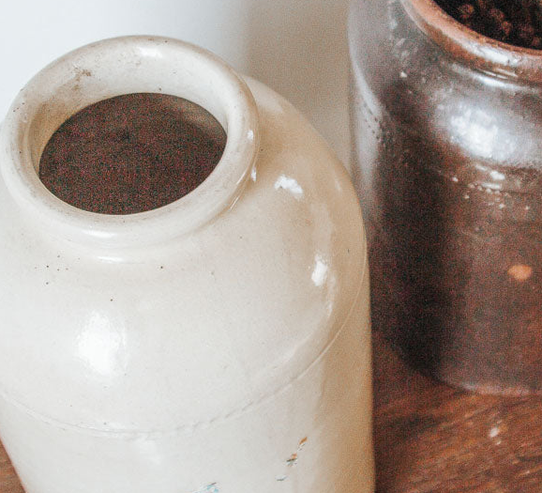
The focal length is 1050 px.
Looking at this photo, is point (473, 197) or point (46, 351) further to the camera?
point (473, 197)

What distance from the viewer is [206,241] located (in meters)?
0.44

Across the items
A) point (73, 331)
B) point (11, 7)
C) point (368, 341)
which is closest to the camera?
point (73, 331)

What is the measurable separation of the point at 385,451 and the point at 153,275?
324 millimetres

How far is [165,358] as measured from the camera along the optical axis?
44 centimetres

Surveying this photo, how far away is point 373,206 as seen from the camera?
0.64 meters

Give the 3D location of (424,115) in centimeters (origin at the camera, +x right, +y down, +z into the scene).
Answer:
(8, -7, 54)

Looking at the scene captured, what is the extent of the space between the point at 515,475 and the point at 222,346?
1.05ft

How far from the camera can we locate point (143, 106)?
1.59 feet

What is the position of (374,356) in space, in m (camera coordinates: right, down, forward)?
(0.07, 0.08, 0.75)

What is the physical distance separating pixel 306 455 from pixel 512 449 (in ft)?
0.72

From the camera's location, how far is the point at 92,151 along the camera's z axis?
475mm

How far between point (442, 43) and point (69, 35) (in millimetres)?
264

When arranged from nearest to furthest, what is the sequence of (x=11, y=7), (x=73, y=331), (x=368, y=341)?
(x=73, y=331) → (x=368, y=341) → (x=11, y=7)

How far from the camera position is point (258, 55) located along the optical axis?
729 mm

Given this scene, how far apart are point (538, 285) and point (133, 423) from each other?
0.26 metres

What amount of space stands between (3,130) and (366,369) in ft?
0.71

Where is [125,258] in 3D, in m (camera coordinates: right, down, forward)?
(-0.06, 0.00, 0.43)

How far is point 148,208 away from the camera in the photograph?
46 centimetres

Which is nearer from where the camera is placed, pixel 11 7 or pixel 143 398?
pixel 143 398

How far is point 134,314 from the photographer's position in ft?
1.42

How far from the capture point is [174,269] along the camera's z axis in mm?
434
